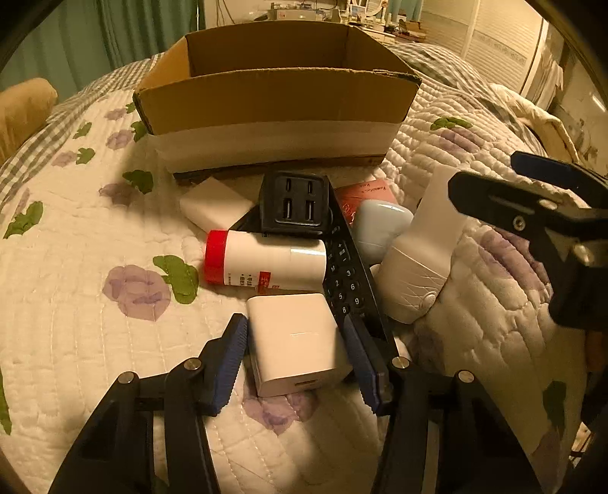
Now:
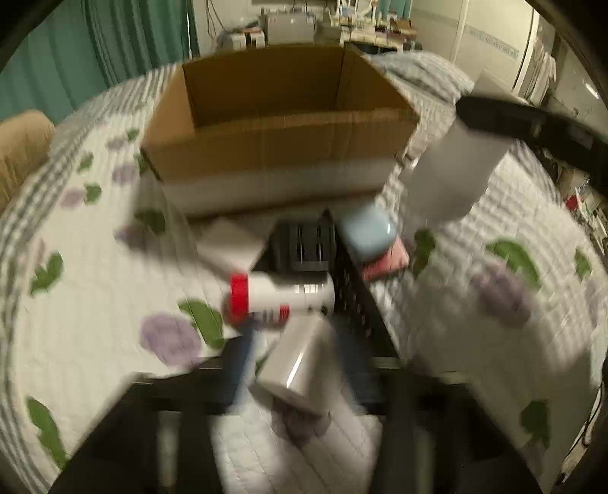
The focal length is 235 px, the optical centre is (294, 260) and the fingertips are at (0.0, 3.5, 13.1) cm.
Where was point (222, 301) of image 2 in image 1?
[201, 260]
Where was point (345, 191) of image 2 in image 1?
[344, 157]
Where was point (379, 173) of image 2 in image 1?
[379, 137]
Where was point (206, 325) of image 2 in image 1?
[179, 281]
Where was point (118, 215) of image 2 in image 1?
[107, 174]
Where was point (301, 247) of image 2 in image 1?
[288, 203]
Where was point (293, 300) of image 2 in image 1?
[277, 263]
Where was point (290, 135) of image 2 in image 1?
[287, 81]
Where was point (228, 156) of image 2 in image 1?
[222, 102]
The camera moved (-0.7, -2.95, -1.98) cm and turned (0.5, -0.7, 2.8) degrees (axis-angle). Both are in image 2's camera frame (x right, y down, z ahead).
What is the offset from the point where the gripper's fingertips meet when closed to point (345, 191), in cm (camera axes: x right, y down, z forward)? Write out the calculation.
Same point in image 1: (344, 157)
Lens distortion: too large to triangulate
Estimated depth ~ 21.9 cm
Right of the camera ~ 5.0 cm
Down from the camera ~ -6.7 cm
From the fingertips = (right, down, depth) - fingertips = (5.0, -6.7, 21.9) - (0.0, 3.5, 13.1) = (5.0, -10.2, 8.8) cm
If I closed now, would that point be between the fingertips? no
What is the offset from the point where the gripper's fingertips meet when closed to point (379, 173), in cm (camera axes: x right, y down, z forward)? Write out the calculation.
Same point in image 1: (379, 137)
Lens distortion: too large to triangulate
Estimated depth ~ 20.2 cm
Right of the camera ~ 8.0 cm
Down from the camera ~ -8.3 cm
From the fingertips = (right, down, depth) - fingertips = (8.0, -8.3, 20.2) - (0.0, 3.5, 13.1) = (8.0, -11.8, 7.1) cm
If I closed now, would that point be between the fingertips? no
